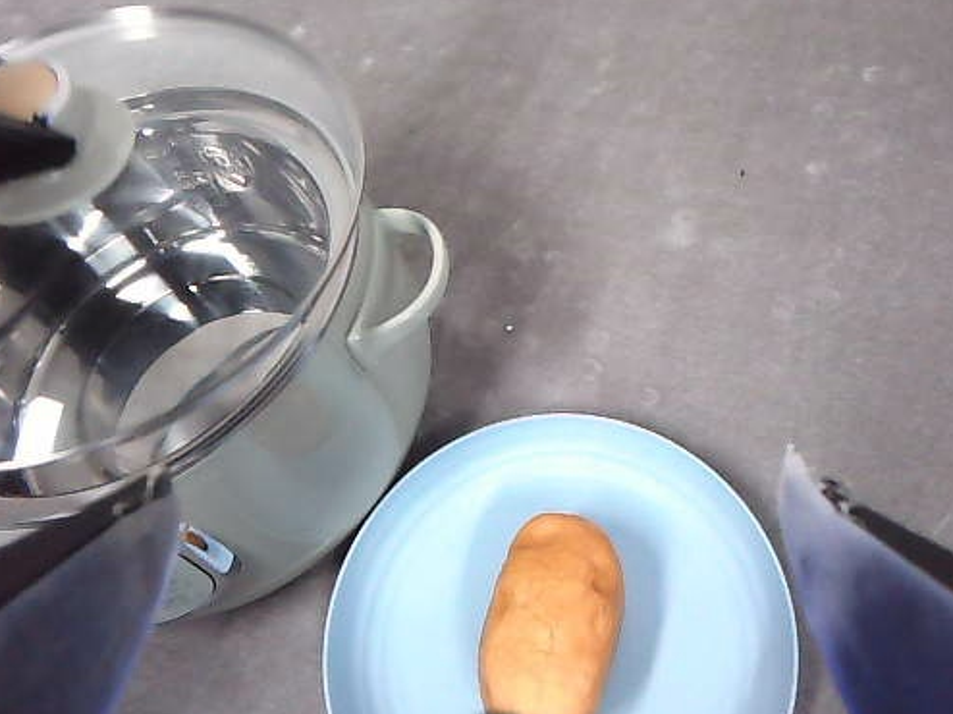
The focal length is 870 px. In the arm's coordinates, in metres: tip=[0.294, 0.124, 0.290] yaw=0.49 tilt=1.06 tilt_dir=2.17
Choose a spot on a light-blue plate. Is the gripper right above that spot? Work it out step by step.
Light-blue plate: at (695, 713)
Where the gripper would land: below the picture
Offset right in the picture ≈ 0.041 m
Offset up in the picture ≈ 0.036 m
Picture right, in the arm's axes = (cos(yaw), sin(yaw)) = (cos(0.49), sin(0.49)) = (0.882, 0.471)
Picture up, in the arm's axes = (-sin(yaw), cos(yaw)) = (-0.471, 0.882)
Move = offset right × picture right + offset up × picture up = 0.041 × (0.882, 0.471) + 0.036 × (-0.471, 0.882) = (0.019, 0.051) m
New position = tip + move = (0.294, 0.124) + (0.019, 0.051) = (0.313, 0.175) m
Length of the move = √(0.019² + 0.051²) = 0.054 m
Lined up (within 0.02 m)? 0.054 ≥ 0.02, so no
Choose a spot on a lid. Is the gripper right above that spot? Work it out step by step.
Lid: at (70, 352)
Where the gripper would land: below the picture
Offset right in the picture ≈ -0.265 m
Offset up in the picture ≈ 0.219 m
Picture right, in the arm's axes = (cos(yaw), sin(yaw)) = (cos(0.49), sin(0.49)) = (0.882, 0.471)
Picture up, in the arm's axes = (-sin(yaw), cos(yaw)) = (-0.471, 0.882)
Move = offset right × picture right + offset up × picture up = -0.265 × (0.882, 0.471) + 0.219 × (-0.471, 0.882) = (-0.337, 0.068) m
New position = tip + move = (0.294, 0.124) + (-0.337, 0.068) = (-0.043, 0.192) m
Length of the move = √((-0.337)² + 0.068²) = 0.344 m
Lined up (within 0.02 m)? 0.344 ≥ 0.02, so no
